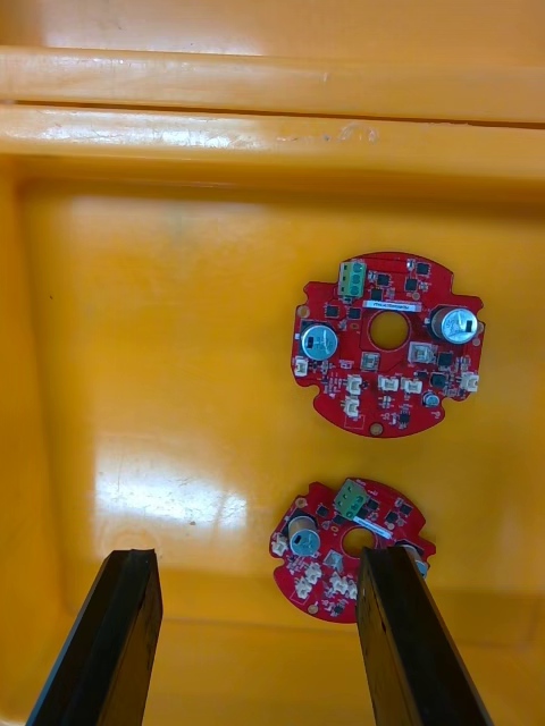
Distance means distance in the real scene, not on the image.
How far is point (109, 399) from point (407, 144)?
18.9cm

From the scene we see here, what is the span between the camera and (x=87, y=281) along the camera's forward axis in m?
0.224

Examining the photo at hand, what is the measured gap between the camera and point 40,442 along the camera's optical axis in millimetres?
250

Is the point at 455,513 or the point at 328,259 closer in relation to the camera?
the point at 328,259

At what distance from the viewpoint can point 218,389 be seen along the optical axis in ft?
0.779

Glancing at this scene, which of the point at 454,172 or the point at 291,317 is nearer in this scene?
the point at 454,172

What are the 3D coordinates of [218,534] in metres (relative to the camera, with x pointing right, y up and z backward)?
(-0.026, -0.110, -0.266)

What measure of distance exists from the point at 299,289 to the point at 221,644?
0.743 feet

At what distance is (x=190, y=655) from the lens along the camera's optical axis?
0.892ft

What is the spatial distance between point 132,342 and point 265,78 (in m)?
0.142

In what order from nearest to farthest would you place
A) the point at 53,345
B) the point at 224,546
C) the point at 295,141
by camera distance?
the point at 295,141 → the point at 53,345 → the point at 224,546

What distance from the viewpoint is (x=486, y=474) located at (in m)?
0.244

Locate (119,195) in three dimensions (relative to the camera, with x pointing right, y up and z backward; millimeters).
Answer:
(-67, 74, -211)

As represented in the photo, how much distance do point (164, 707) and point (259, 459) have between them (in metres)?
0.149

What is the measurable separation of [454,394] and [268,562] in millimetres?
150

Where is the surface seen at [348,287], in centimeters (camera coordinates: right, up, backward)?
(4.1, 3.0, -21.1)

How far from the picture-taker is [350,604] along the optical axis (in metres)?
0.259

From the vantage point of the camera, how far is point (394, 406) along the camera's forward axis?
22.0 centimetres

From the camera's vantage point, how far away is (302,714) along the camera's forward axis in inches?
9.73

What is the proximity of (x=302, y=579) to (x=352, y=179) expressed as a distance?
0.214 meters

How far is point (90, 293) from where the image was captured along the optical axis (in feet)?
0.741

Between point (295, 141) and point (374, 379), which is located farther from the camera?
point (374, 379)

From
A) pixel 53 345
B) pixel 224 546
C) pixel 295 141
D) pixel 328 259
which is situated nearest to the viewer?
pixel 295 141
